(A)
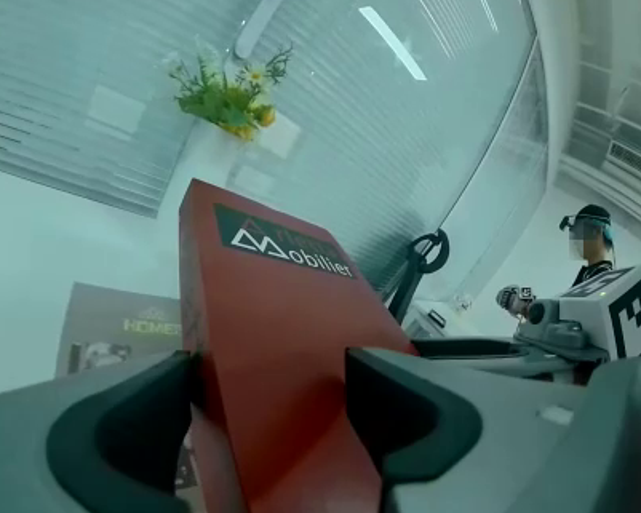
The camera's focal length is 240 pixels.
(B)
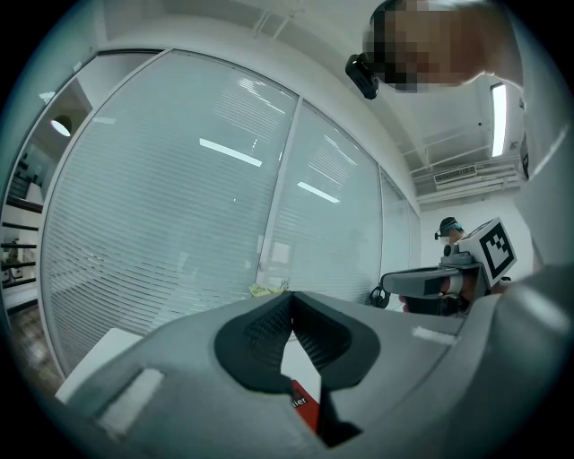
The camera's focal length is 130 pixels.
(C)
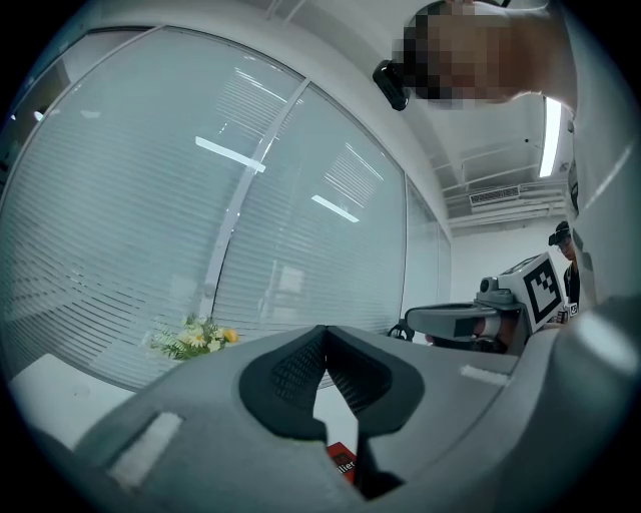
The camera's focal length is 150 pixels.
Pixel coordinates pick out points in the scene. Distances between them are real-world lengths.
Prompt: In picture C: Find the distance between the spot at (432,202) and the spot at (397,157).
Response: 40 in

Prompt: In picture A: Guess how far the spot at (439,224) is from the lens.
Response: 44 in

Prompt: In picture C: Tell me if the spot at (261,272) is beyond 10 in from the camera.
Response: yes

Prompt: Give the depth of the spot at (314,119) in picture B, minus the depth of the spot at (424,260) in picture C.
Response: -18 in

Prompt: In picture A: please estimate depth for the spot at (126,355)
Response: 6 in

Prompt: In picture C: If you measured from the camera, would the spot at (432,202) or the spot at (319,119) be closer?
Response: the spot at (319,119)

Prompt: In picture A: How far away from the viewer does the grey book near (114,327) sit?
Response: 7 in

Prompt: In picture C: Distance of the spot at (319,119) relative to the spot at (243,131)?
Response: 17 in

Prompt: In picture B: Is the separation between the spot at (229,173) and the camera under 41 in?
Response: yes

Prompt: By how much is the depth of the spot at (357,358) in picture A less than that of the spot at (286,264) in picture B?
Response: 21 in

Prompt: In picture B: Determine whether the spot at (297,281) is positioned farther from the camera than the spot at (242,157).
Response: yes

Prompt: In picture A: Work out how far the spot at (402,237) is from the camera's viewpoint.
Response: 40 in

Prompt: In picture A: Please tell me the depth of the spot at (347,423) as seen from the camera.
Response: 4 in

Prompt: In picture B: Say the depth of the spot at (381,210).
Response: 46 in

